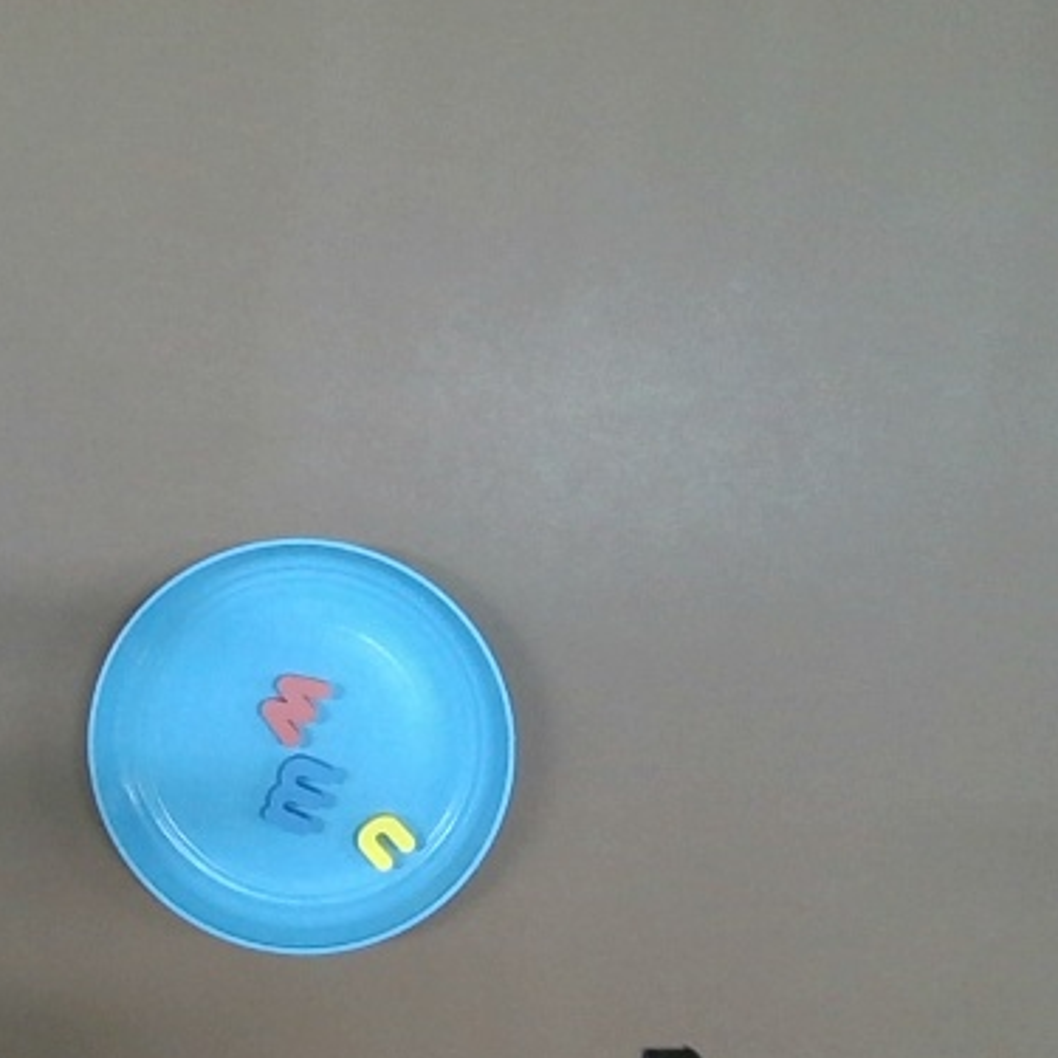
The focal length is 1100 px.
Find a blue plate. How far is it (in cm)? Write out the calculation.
Location: (150, 808)
Edge pixels: (86, 747), (517, 747)
Apparent span = 517 - 86 = 431 px
Actual span ≈ 20.1 cm
Distance = focal length · actual span / apparent span = 1100 · 20.1 / 431 = 51.3 cm
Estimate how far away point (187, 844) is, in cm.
53.0
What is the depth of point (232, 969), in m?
0.55
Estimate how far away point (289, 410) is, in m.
0.51
